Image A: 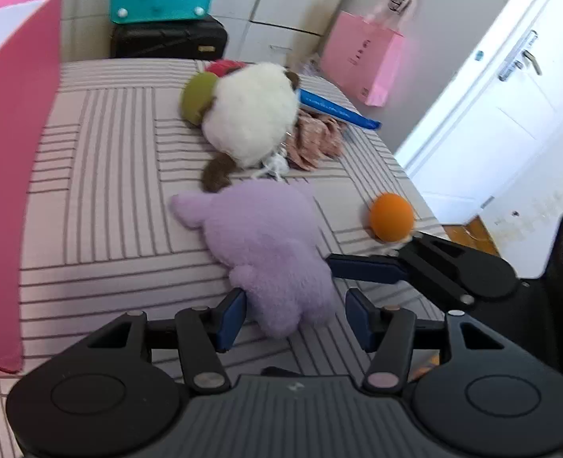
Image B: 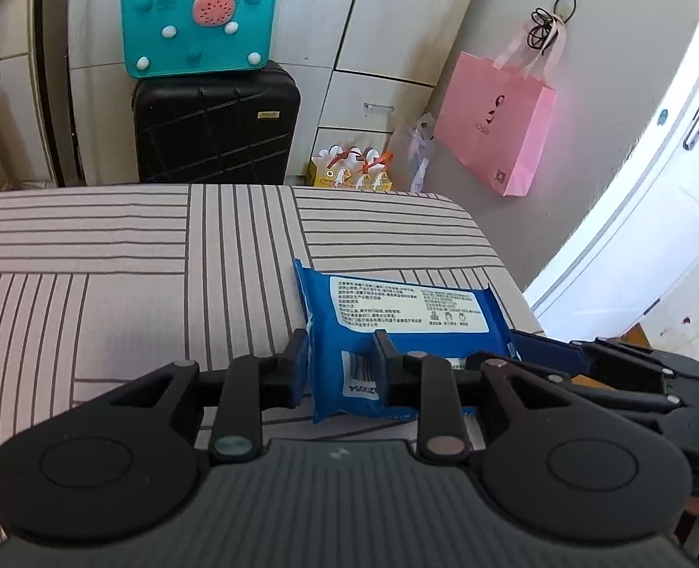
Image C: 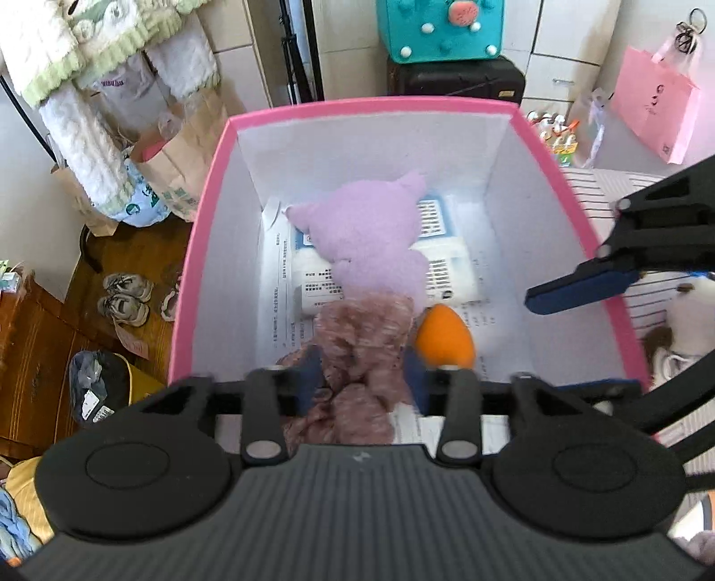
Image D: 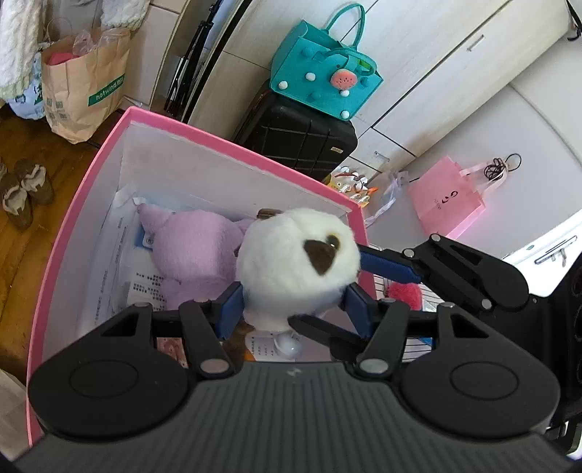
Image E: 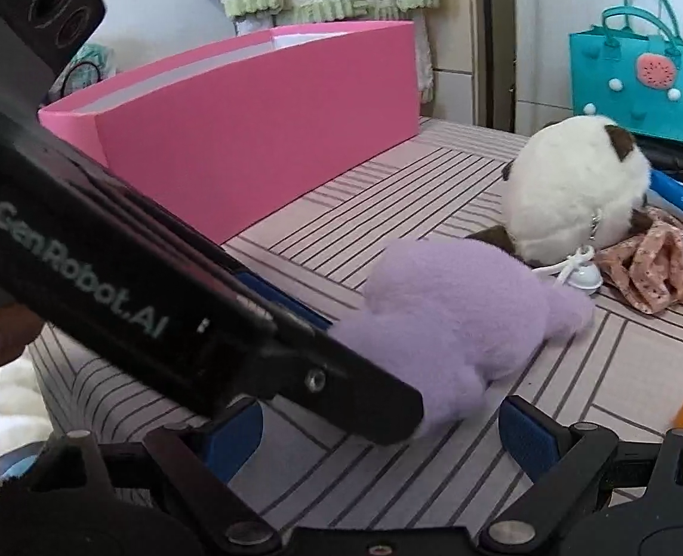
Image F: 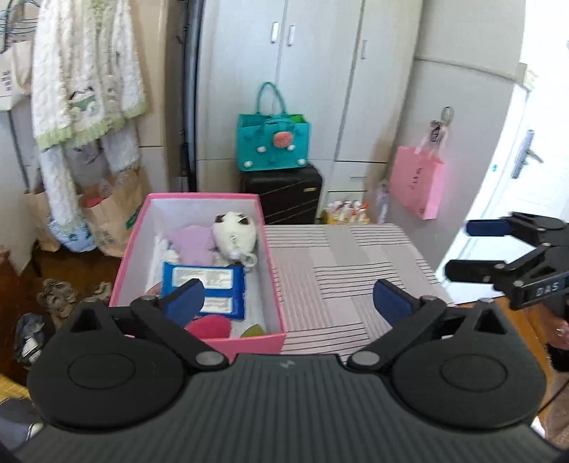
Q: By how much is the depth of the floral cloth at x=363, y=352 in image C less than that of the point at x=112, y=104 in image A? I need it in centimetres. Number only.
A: 4.8
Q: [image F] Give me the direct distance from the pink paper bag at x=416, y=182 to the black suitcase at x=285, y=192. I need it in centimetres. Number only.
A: 59.7
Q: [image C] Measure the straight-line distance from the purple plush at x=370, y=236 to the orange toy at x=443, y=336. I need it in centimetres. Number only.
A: 7.7
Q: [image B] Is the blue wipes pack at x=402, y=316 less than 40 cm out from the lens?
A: yes
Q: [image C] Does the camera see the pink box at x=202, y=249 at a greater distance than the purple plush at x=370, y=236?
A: no
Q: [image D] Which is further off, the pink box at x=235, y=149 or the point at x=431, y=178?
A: point at x=431, y=178
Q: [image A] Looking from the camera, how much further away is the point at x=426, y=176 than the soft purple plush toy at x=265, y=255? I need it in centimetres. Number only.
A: 84.5
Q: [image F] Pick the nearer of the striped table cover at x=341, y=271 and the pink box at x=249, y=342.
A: pink box
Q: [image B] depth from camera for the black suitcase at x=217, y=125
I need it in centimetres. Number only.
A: 63.4
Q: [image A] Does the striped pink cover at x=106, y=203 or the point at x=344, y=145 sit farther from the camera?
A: point at x=344, y=145
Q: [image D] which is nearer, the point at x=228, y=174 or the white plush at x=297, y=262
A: white plush at x=297, y=262
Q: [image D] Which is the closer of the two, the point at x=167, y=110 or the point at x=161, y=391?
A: point at x=161, y=391
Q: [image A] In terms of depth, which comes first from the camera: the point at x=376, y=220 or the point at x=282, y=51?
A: point at x=376, y=220
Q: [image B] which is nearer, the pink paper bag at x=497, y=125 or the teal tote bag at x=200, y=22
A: teal tote bag
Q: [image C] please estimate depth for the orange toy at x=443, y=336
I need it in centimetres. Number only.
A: 19.3
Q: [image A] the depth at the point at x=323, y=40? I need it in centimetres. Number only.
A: 106.8
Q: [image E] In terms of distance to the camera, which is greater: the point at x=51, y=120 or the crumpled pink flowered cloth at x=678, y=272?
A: point at x=51, y=120
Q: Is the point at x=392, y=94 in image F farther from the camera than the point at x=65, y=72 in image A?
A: yes
